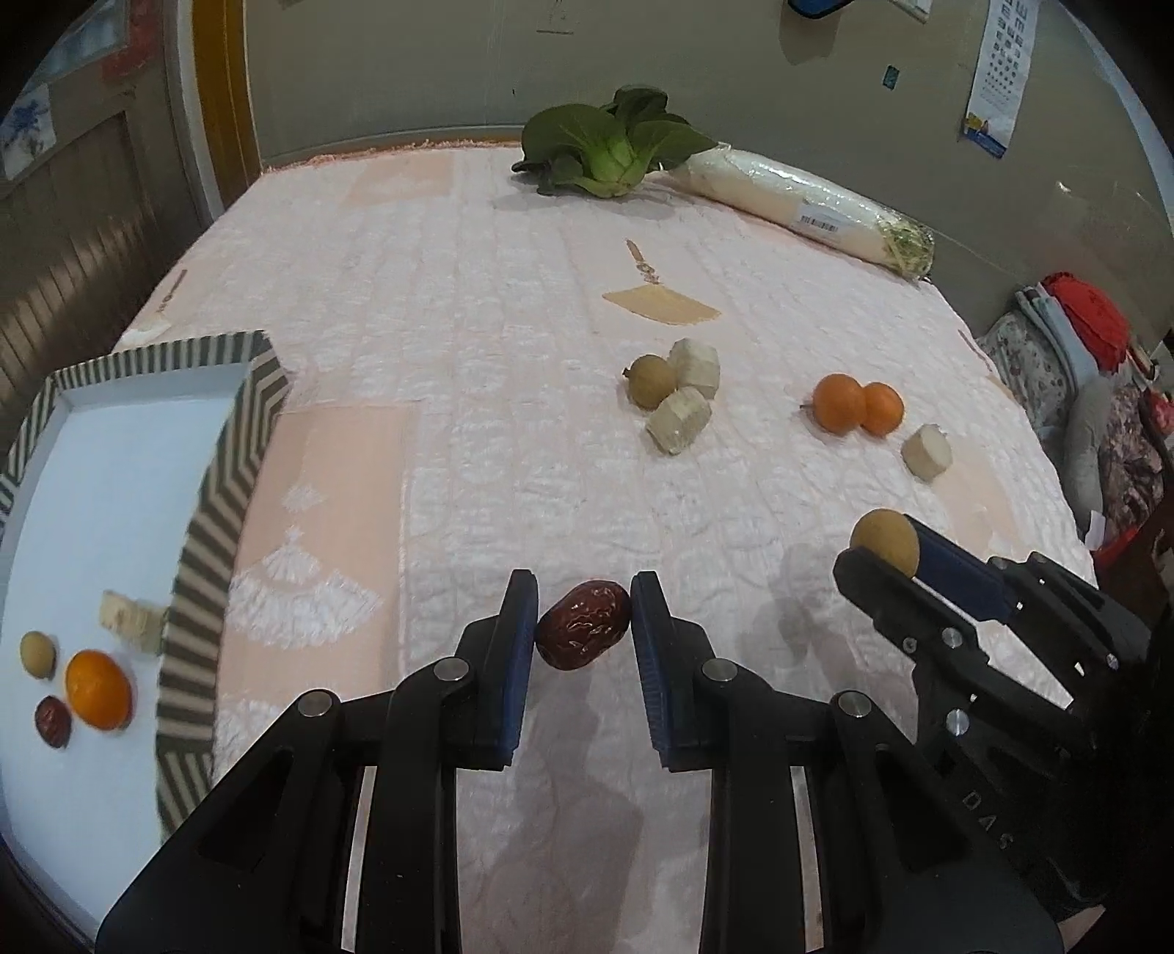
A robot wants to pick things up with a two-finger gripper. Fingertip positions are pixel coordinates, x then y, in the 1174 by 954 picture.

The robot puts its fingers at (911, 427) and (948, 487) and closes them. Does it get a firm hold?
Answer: Yes

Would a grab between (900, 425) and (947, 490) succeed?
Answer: Yes

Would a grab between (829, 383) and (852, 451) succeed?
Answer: Yes

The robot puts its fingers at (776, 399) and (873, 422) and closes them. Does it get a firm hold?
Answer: No

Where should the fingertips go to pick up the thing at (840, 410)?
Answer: [[810, 367], [847, 464]]

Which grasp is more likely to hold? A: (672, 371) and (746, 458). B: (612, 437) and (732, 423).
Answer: B

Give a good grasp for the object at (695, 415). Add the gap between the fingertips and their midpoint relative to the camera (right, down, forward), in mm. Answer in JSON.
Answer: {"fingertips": [[654, 398], [698, 461]], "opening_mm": 39, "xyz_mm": [44, -23, 204]}

